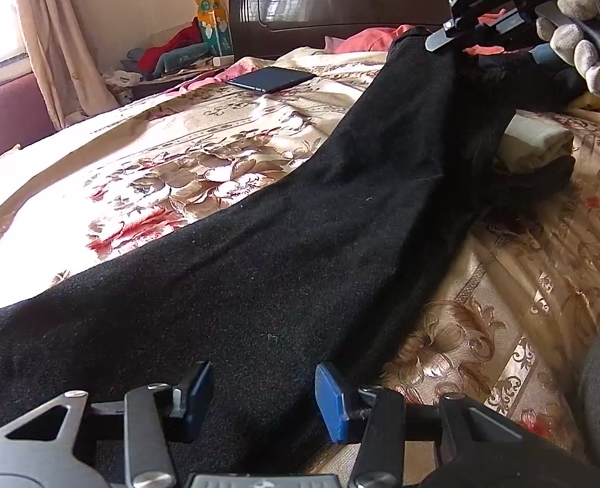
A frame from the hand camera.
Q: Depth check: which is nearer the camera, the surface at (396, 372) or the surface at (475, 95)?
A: the surface at (396, 372)
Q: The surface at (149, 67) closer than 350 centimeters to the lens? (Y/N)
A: Y
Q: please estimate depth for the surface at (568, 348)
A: 20.9 centimeters
